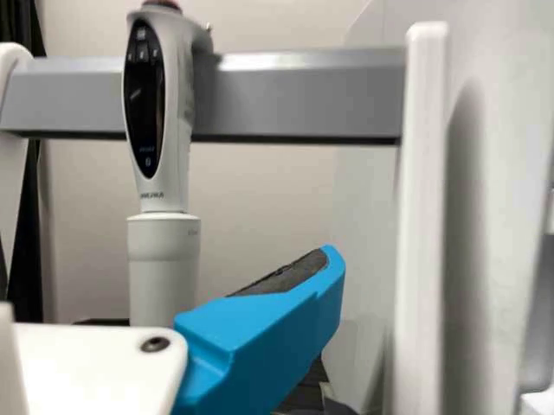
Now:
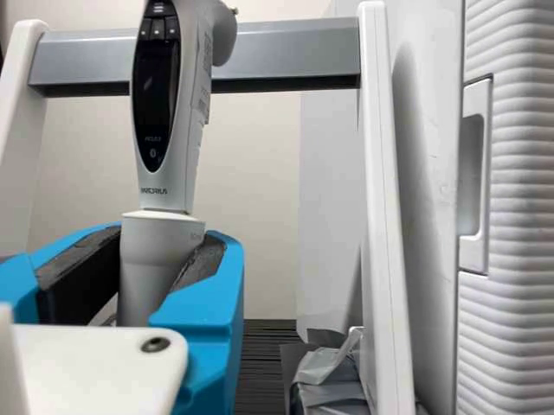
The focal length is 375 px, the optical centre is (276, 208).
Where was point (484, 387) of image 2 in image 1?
out of view
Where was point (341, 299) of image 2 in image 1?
[367, 360]
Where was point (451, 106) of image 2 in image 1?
[531, 204]
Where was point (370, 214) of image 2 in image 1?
[398, 345]
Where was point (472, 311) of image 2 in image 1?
out of view
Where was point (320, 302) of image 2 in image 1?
[346, 343]
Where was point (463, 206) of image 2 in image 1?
[533, 354]
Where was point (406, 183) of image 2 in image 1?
[455, 274]
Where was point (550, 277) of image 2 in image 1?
out of view
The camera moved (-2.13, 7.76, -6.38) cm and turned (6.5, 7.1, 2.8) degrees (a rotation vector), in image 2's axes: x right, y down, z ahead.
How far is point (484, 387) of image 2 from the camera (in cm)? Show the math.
Same point in image 1: out of view, so can't triangulate
Depth by eye ≈ 21.7 cm
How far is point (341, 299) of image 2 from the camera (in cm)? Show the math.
Same point in image 1: (367, 360)
Lens distortion: small
Without the rotation = (367, 360) rotated by (-6.5, -7.1, -2.8) degrees = (331, 404)
Parallax in y = 404 − 299 = 105 px
Pixels from centre = 404 − 208 = 196 px
Depth = (focal length × move down − pixels from centre × move ahead) ÷ parallax = (375 × 7.76 − 196 × (-6.38)) ÷ 105 = (2910 − (-1250.48)) ÷ 105 = 4160.48 ÷ 105 = 39.6 cm
